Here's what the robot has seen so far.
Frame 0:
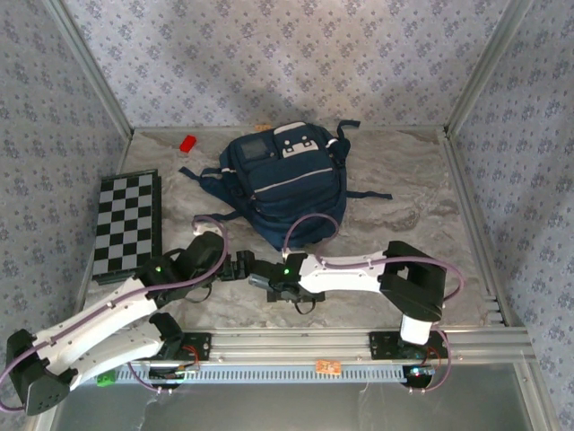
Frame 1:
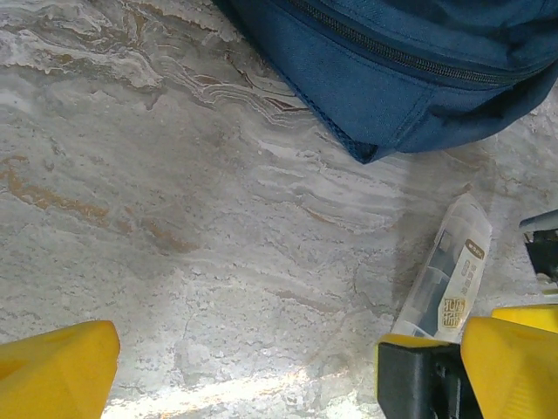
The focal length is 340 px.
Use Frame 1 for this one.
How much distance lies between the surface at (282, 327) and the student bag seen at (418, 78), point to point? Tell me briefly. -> I'd say 16.8 cm.
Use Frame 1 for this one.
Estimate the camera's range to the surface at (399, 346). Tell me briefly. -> I'd estimate 17.8 cm.
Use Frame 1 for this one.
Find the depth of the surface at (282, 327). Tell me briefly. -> The camera is 21.9 cm from the surface at (282, 327).
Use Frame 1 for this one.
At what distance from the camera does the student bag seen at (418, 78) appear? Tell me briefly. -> Looks like 18.6 cm.
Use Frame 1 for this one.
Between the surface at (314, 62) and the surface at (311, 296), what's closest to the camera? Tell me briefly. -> That's the surface at (314, 62).
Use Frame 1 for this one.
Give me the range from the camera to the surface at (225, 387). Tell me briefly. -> Maybe 20.2 cm.
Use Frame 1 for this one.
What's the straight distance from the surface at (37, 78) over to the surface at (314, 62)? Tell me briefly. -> 15.5 cm or so.
